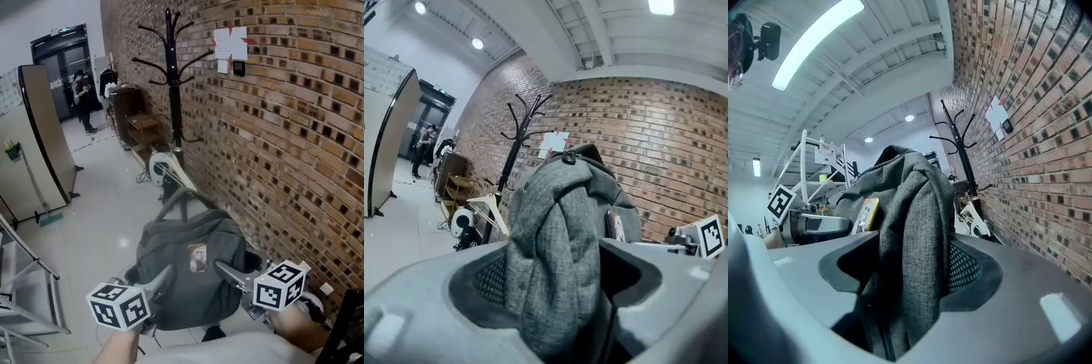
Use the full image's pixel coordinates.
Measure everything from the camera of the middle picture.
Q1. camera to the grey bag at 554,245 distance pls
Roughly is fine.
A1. Approximately 0.07m

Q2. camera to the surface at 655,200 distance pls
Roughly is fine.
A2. Approximately 0.62m

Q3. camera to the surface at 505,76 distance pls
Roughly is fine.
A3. Approximately 2.63m

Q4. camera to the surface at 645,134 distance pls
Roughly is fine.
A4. Approximately 0.72m

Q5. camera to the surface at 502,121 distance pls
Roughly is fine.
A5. Approximately 1.93m

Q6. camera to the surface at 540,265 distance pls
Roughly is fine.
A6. Approximately 0.07m

